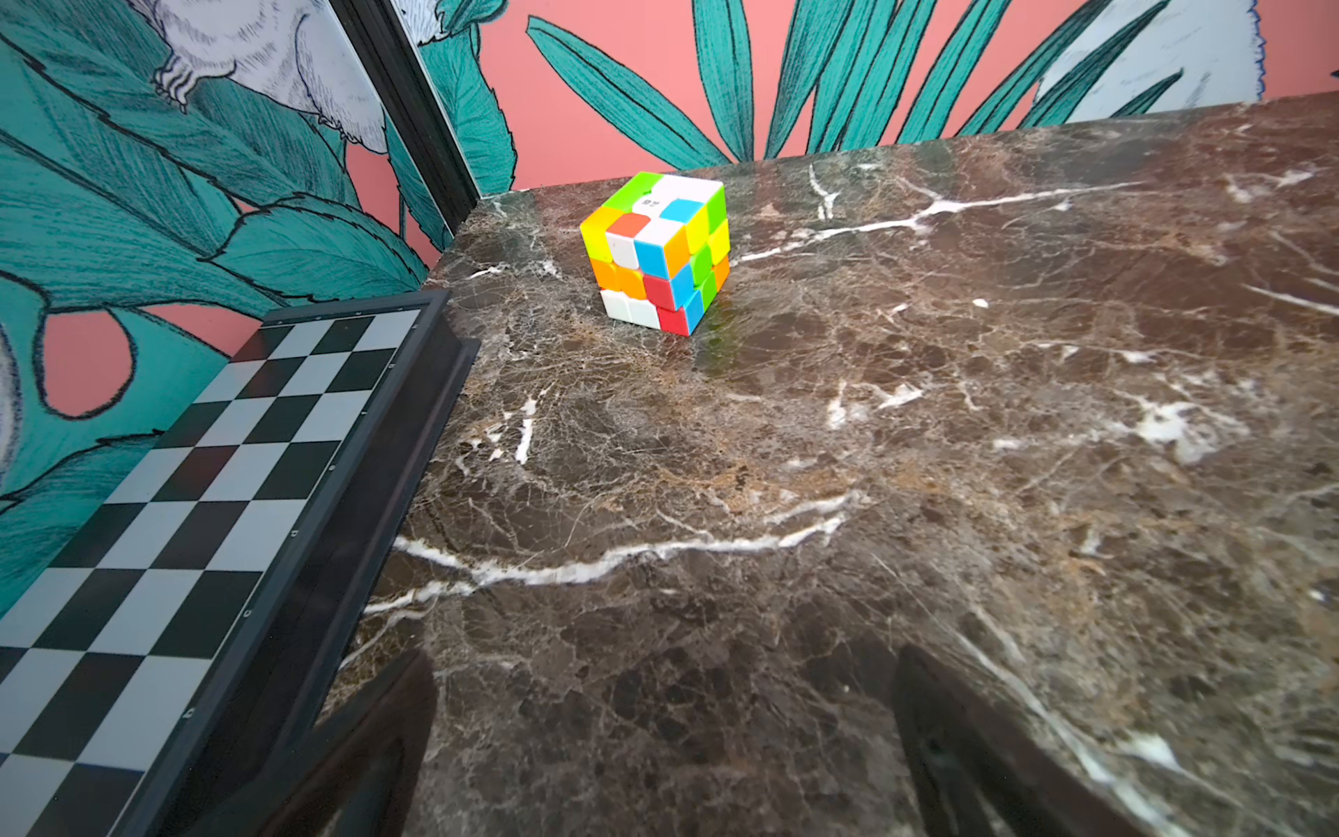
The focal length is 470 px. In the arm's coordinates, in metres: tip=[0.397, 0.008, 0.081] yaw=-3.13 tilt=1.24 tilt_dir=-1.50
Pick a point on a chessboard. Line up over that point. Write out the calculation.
Chessboard: pixel (180, 471)
Spot straight below the gripper: (698, 742)
Error right in the image ≈ -0.222 m
Error up in the image ≈ 0.097 m
Image right, in the arm's axes = (cos(yaw), sin(yaw)) = (cos(-3.13), sin(-3.13)) = (-1.000, -0.012)
Image up, in the arm's axes = (-sin(yaw), cos(yaw)) = (0.012, -1.000)
Move = error right · image right + error up · image up = -0.222 · (-1.000, -0.012) + 0.097 · (0.012, -1.000) = (0.223, -0.094) m
New position = tip + move = (0.397, 0.008) + (0.223, -0.094) = (0.620, -0.086) m
Distance to move = √(0.223² + (-0.094)²) = 0.242 m
Lined up already (within 0.02 m)? 0.242 ≥ 0.02, so no
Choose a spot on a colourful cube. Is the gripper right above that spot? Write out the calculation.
Colourful cube: pixel (655, 254)
Spot straight below the gripper: (698, 742)
Error right in the image ≈ -0.002 m
Error up in the image ≈ 0.174 m
Image right, in the arm's axes = (cos(yaw), sin(yaw)) = (cos(-3.13), sin(-3.13)) = (-1.000, -0.012)
Image up, in the arm's axes = (-sin(yaw), cos(yaw)) = (0.012, -1.000)
Move = error right · image right + error up · image up = -0.002 · (-1.000, -0.012) + 0.174 · (0.012, -1.000) = (0.004, -0.174) m
New position = tip + move = (0.397, 0.008) + (0.004, -0.174) = (0.401, -0.166) m
Distance to move = √(0.004² + (-0.174)²) = 0.174 m
Lined up (within 0.02 m)? 0.174 ≥ 0.02, so no
